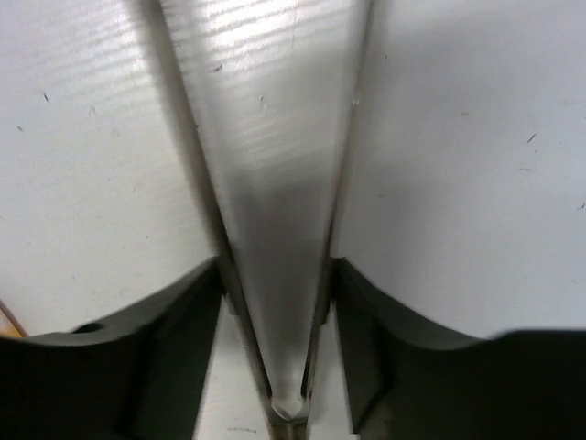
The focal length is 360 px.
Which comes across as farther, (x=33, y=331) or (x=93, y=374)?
(x=33, y=331)

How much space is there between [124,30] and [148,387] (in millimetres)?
108

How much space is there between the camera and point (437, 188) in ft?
0.439

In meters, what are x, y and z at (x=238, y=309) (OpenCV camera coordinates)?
(-0.024, 0.037, 0.160)

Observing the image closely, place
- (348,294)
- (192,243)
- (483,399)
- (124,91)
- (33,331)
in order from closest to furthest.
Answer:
1. (483,399)
2. (348,294)
3. (124,91)
4. (192,243)
5. (33,331)

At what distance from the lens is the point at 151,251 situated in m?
0.148

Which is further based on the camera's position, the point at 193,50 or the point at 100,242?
the point at 100,242

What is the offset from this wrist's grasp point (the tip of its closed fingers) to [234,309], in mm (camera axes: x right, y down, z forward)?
(-20, 21, 10)

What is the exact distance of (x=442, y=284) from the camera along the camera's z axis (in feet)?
0.498

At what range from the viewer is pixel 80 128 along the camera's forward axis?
127 millimetres

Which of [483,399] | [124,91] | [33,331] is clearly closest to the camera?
[483,399]

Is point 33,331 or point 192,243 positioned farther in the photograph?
point 33,331

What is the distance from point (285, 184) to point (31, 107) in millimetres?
93

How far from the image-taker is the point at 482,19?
111mm

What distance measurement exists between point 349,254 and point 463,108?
67 millimetres

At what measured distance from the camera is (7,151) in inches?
5.16

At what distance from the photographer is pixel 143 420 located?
0.072 metres

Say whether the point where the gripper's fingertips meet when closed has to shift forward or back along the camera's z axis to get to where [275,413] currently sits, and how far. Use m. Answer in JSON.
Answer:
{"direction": "forward", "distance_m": 0.038}

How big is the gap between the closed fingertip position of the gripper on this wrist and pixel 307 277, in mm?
13

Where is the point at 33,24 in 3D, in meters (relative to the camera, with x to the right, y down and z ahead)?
(-0.083, -0.065, 0.114)

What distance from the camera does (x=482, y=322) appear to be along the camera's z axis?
16.0 centimetres

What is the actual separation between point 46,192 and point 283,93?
0.099 meters

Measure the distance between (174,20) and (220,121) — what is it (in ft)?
0.110

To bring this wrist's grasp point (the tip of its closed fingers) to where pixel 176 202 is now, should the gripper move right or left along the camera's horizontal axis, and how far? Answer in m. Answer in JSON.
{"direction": "left", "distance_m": 0.039}

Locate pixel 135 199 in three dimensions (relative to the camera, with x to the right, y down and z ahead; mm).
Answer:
(-61, -10, 138)

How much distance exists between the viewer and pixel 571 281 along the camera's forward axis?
150mm

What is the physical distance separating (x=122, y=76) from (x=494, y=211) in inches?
5.65
